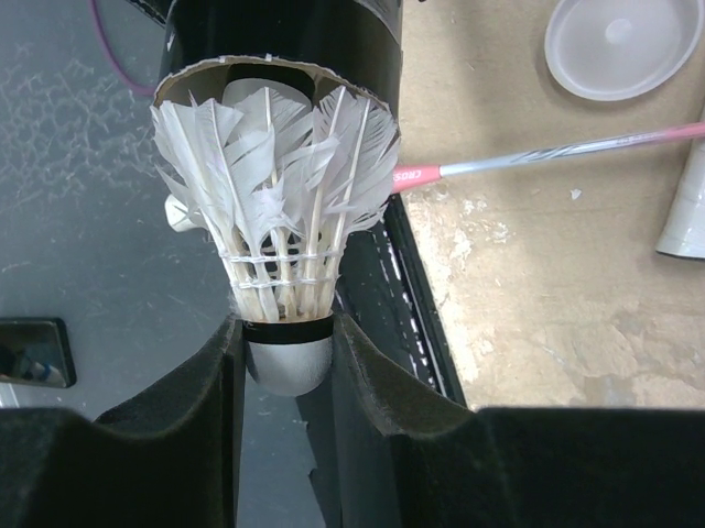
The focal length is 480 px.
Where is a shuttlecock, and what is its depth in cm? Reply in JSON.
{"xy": [281, 182], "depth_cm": 11.2}
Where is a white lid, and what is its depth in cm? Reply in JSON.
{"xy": [621, 43], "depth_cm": 24.3}
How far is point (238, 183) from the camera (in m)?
0.11
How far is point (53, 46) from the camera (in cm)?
42.6
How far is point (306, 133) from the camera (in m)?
0.11
